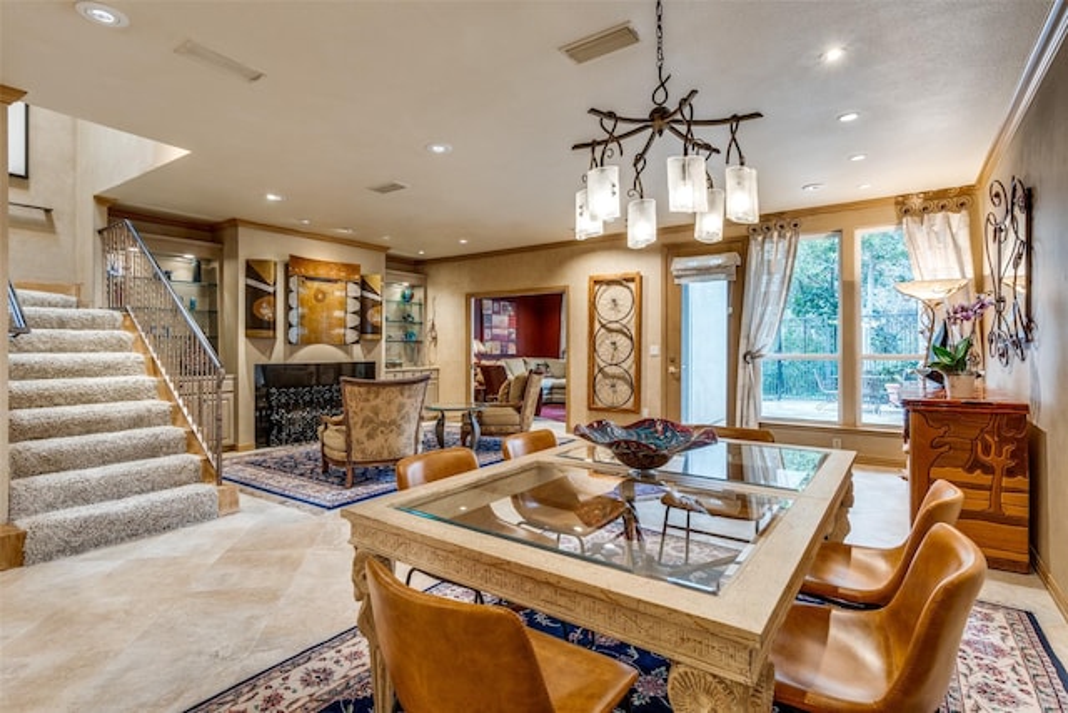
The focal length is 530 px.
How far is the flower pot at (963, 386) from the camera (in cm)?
325.4
